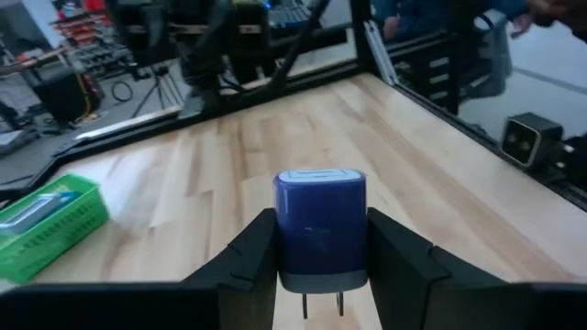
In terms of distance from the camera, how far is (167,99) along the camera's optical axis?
143.17 inches

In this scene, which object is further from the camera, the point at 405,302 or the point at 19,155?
the point at 19,155

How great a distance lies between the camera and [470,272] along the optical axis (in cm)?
6.1

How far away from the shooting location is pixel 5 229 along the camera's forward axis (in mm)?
361

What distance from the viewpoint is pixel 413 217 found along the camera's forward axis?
1.006ft

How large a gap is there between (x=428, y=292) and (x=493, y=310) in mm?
18

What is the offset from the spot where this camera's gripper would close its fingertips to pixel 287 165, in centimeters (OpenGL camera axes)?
(-2.3, 2.2, -33.7)

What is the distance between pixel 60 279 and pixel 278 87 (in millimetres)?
510

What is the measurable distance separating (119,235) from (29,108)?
5.048 metres

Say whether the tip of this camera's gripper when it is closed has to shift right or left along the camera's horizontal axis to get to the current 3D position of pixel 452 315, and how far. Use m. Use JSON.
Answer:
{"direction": "right", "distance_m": 0.018}

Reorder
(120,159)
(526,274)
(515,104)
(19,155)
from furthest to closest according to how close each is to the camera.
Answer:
(19,155) > (515,104) > (120,159) > (526,274)

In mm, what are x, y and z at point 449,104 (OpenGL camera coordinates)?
(394, 161, -756)

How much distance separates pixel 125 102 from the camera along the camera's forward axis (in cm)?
411.8

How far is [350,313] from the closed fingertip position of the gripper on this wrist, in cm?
16.9

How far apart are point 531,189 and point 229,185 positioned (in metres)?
0.366

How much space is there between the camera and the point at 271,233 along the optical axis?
8.3cm

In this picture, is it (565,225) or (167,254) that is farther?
(167,254)

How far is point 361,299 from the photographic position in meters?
0.249

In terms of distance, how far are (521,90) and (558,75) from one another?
32.3cm

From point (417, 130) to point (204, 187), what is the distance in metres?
0.332

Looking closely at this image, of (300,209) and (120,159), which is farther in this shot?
(120,159)

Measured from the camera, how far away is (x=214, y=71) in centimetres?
64.6

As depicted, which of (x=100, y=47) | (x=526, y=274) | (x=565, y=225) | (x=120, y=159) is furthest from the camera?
(x=100, y=47)

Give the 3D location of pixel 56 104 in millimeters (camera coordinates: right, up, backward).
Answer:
(-2997, 784, -3668)

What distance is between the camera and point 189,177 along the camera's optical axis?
484 millimetres

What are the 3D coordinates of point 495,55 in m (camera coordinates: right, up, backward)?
(0.821, 0.462, -1.208)

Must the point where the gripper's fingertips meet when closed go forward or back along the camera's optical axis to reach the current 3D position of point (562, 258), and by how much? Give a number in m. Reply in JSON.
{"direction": "forward", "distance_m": 0.127}
